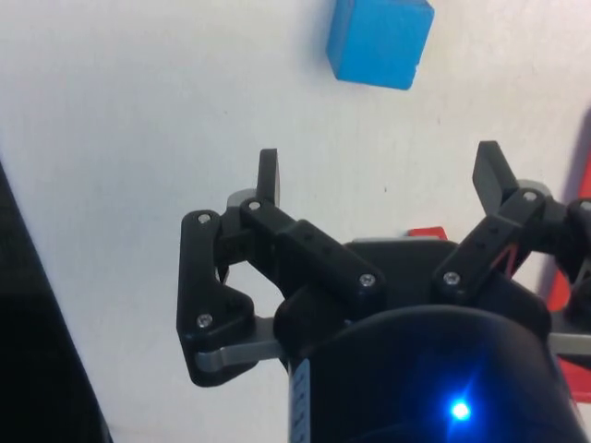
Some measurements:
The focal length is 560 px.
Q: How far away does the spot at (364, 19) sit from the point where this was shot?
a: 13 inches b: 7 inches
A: a: 13 inches
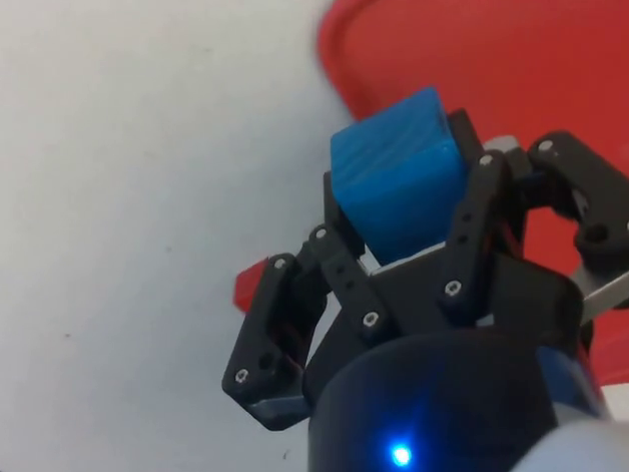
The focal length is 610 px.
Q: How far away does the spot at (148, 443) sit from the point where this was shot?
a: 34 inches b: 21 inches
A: b: 21 inches
